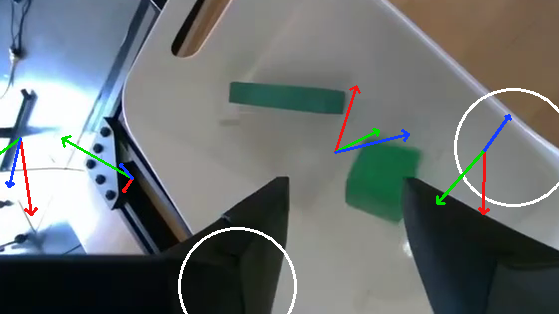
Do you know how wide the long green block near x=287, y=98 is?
0.6 inches
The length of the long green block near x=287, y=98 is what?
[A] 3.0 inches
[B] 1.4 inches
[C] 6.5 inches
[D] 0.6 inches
[A]
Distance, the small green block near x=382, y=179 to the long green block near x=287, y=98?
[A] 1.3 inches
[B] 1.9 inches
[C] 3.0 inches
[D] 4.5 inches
[C]
